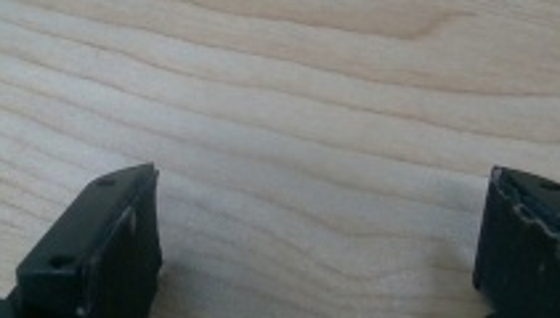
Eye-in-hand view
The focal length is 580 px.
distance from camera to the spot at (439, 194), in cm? 11.7 cm
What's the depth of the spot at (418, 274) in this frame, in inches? 4.2 in
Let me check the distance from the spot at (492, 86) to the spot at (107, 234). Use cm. 9.5 cm
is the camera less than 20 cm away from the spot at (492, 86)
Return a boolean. true
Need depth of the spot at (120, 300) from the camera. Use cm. 7.5 cm
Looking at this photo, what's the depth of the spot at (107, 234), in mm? 73 mm
